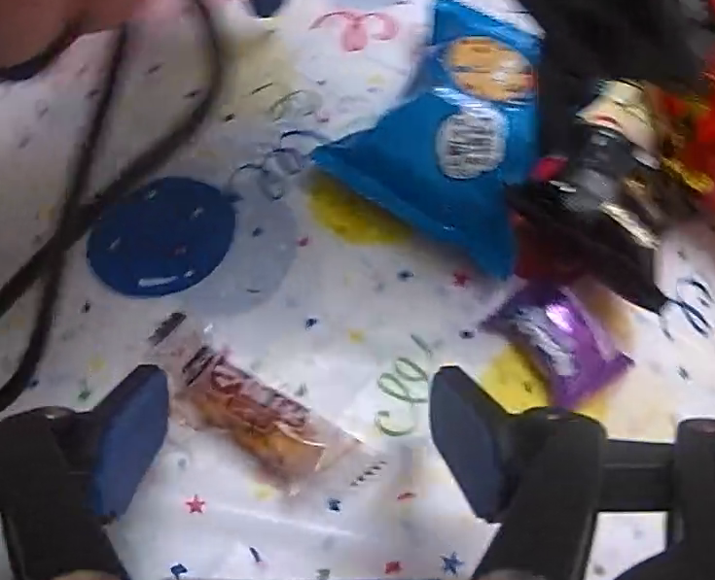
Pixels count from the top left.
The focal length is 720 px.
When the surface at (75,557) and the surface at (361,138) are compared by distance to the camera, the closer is the surface at (75,557).
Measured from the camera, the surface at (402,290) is 211 mm away.
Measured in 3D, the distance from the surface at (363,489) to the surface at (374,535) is 13 mm.
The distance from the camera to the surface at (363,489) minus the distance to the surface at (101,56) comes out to -56 mm.
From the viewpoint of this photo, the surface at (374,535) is 176 mm away.
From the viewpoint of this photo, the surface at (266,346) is 197 mm away.
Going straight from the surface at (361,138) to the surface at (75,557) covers 170 mm.
